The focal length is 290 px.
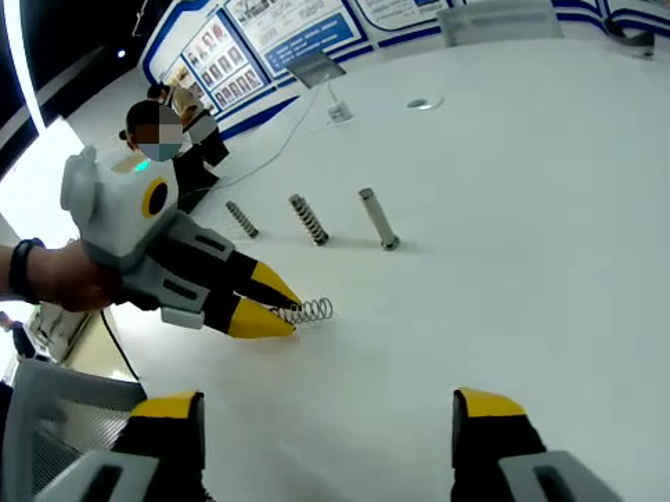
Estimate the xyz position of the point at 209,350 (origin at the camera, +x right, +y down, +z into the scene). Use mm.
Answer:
(-125, 99, 260)

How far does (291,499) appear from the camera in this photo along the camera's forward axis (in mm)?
127

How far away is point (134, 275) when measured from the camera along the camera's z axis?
0.165 m

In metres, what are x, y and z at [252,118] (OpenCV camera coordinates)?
(-0.992, -1.622, 3.181)

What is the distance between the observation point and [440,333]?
0.169 m

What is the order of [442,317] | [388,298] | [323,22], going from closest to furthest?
1. [442,317]
2. [388,298]
3. [323,22]

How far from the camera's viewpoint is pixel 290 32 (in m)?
2.058

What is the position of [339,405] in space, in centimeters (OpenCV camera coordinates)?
(0.3, 9.8, 16.5)

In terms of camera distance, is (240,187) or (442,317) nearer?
(442,317)

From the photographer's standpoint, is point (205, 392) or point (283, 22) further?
point (283, 22)

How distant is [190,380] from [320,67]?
2203 millimetres

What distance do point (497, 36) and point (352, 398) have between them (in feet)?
3.534

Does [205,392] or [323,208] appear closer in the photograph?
[205,392]

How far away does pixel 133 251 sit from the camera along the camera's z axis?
0.517ft

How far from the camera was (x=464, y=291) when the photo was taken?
0.182 meters

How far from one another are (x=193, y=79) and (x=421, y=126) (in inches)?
153.52

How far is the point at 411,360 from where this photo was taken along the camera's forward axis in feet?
0.547

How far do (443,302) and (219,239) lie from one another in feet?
0.576

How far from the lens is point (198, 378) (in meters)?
0.239

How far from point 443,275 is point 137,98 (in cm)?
503.0

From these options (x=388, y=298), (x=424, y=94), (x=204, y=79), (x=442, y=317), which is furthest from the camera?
(x=204, y=79)

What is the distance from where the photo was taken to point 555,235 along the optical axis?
170 mm

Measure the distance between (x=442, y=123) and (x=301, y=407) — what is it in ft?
1.274
